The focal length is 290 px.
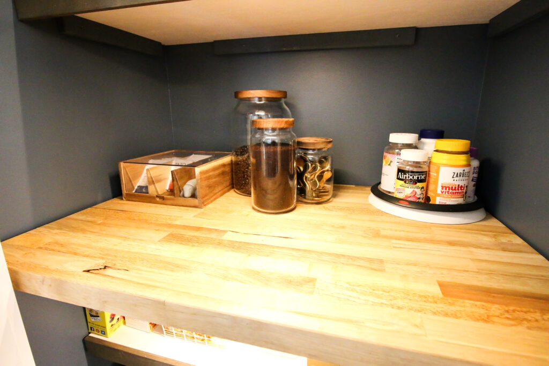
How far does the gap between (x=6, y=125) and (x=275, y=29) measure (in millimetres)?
719

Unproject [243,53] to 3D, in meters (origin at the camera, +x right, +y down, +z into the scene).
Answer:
(-0.11, -0.45, 1.01)

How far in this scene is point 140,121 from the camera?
100cm

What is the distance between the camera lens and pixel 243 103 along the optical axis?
983 millimetres

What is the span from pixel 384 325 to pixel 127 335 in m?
0.80

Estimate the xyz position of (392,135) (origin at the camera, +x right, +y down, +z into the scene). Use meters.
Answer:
(0.33, -0.13, 0.82)

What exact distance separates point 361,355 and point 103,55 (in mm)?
969

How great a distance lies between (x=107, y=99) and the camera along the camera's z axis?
870 millimetres

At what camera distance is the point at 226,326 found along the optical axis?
1.40ft

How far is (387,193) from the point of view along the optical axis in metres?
0.83

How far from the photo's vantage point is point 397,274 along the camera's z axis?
51 centimetres

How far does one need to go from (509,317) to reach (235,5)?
0.80 m

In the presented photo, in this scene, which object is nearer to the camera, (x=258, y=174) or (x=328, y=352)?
(x=328, y=352)

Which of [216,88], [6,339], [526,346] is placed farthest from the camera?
[216,88]

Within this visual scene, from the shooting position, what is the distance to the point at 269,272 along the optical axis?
51cm

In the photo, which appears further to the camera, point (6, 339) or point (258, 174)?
point (258, 174)

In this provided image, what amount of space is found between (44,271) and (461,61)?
3.74 ft

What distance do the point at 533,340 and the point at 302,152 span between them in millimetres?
613

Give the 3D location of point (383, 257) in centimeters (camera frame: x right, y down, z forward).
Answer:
(21, 14, 56)

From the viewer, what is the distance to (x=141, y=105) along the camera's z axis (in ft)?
3.29

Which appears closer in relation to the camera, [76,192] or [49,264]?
[49,264]

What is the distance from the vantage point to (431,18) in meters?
0.78

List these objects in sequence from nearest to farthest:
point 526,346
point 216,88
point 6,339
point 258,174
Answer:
point 526,346, point 6,339, point 258,174, point 216,88
